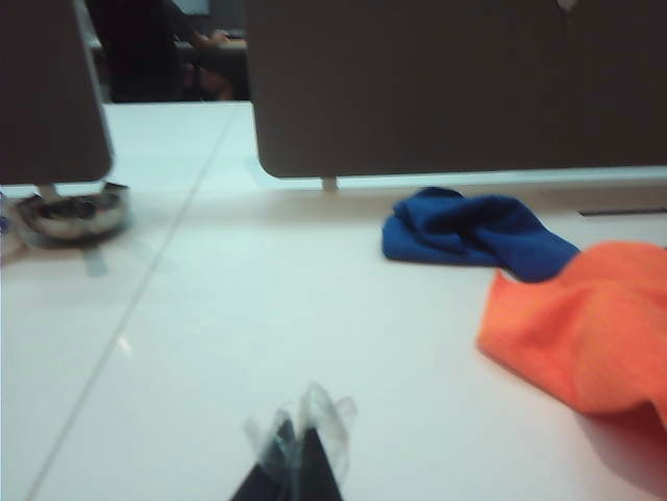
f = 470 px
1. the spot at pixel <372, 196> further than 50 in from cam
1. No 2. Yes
1
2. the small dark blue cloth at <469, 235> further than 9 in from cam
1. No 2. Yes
2
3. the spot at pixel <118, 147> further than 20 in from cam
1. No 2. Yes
2
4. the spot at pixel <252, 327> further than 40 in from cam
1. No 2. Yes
1
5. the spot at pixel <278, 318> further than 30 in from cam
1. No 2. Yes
1
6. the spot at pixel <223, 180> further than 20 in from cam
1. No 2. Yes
2
